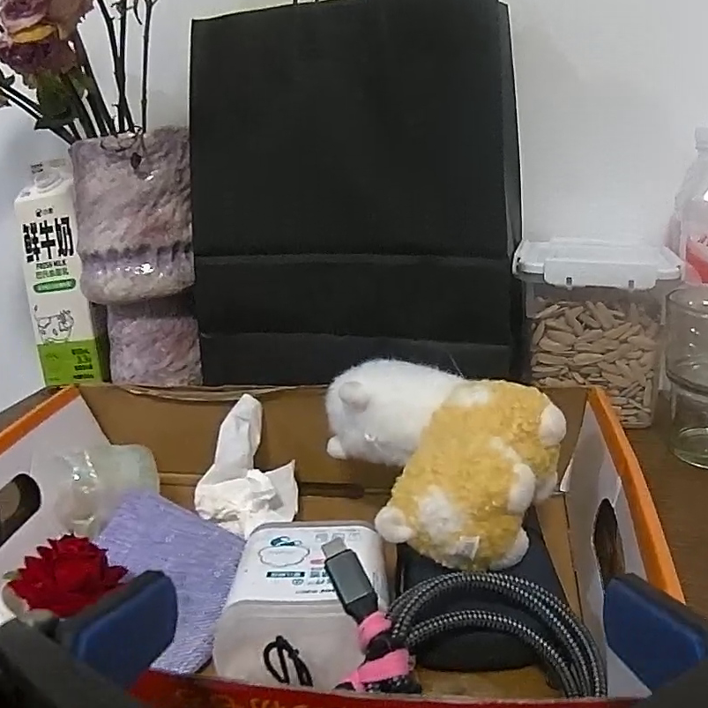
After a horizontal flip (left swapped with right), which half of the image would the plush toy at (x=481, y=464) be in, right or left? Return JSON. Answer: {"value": "left"}
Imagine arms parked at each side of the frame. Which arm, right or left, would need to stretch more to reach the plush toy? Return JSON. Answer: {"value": "left"}
